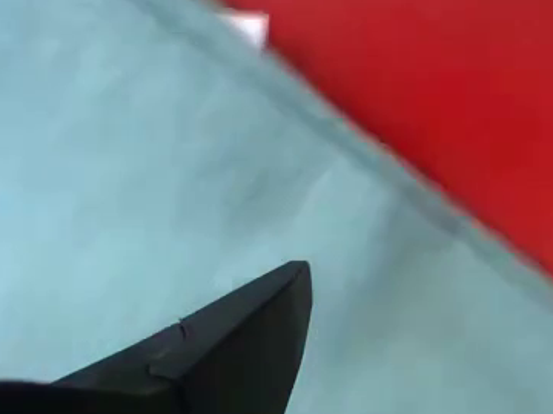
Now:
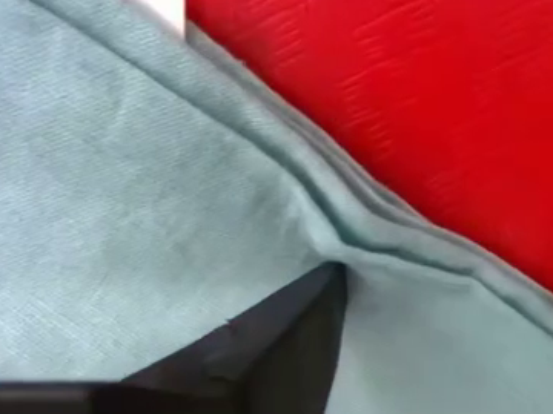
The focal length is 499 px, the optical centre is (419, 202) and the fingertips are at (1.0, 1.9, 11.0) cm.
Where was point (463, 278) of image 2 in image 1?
[447, 236]
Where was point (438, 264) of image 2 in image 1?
[430, 222]
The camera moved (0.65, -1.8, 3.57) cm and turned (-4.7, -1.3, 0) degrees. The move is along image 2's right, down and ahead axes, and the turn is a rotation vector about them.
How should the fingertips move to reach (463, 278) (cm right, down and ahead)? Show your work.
Match in image 1: (447, 236)
Lens distortion: small
Corrected for the turn = (447, 236) rotated by (4.7, 1.3, 0) degrees = (458, 195)
Shift in y = 195 - 278 = -83 px
Pixels from centre = 195 - 202 = -7 px
Depth = (focal length * move down - pixels from centre * move ahead) / shift = (499 * (-1.8) - (-7) * 3.57) / (-83) = (-898.2 - (-24.99)) / (-83) = -873.21 / (-83) = 10.5 cm
Right of the camera = (x - centre x) * depth / focal length = (463 - 419) * 10.5 / 499 = 0.9 cm
Down from the camera = (y - centre y) * depth / focal length = (278 - 202) * 10.5 / 499 = 1.6 cm
From the fingertips = (right, down, depth) - fingertips = (0.9, 1.6, 10.5) - (1.0, 1.9, 11.0) = (-0.1, -0.3, -0.5) cm
If I closed now, would that point be between the fingertips? yes
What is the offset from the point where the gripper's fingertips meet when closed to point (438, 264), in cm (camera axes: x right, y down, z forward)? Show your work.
Match in image 1: (430, 222)
Lens distortion: small
Corrected for the turn = (430, 222) rotated by (4.7, 1.3, 0) degrees = (441, 181)
Shift in y = 181 - 264 = -83 px
Pixels from centre = 181 - 202 = -21 px
Depth = (focal length * move down - pixels from centre * move ahead) / shift = (499 * (-1.8) - (-21) * 3.57) / (-83) = (-898.2 - (-74.97)) / (-83) = -823.23 / (-83) = 9.9 cm
Right of the camera = (x - centre x) * depth / focal length = (438 - 419) * 9.9 / 499 = 0.4 cm
Down from the camera = (y - centre y) * depth / focal length = (264 - 202) * 9.9 / 499 = 1.2 cm
From the fingertips = (right, down, depth) - fingertips = (0.4, 1.2, 9.9) - (1.0, 1.9, 11.0) = (-0.6, -0.7, -1.1) cm
If I closed now, would that point be between the fingertips? yes
